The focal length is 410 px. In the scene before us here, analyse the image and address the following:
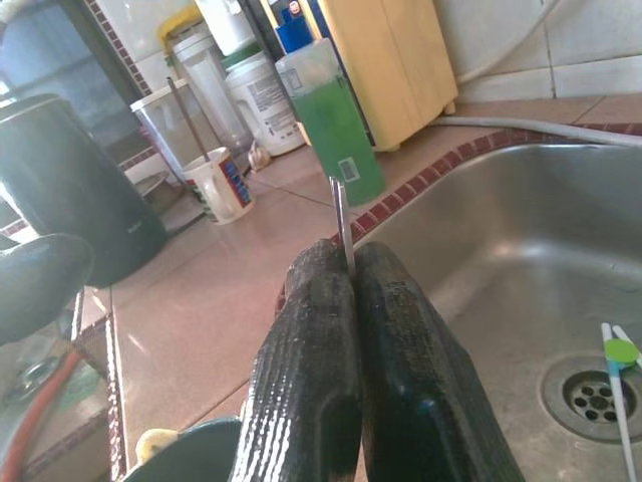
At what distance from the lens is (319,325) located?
6.3 centimetres

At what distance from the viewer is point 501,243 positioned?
488 millimetres

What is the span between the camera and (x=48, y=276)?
129mm

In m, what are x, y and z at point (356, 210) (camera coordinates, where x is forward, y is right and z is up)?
(0.452, 0.039, 0.027)

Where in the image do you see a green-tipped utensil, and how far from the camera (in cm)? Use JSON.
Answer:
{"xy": [621, 351], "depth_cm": 35.2}

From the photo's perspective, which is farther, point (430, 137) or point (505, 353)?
point (430, 137)

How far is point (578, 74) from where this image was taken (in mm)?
433

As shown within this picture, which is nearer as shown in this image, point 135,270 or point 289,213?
point 289,213

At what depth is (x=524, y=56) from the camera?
0.47 m

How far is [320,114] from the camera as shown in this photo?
16.17 inches

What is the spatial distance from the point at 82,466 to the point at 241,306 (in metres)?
0.35

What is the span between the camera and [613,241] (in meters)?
0.41

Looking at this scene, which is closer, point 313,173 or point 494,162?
point 494,162

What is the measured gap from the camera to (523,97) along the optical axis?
0.50 m

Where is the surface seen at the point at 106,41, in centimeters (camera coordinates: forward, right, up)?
(87.6, -46.7, 41.9)

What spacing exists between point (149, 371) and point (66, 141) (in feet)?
1.14

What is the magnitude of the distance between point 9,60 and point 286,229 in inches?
35.10

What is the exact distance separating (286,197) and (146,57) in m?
0.59
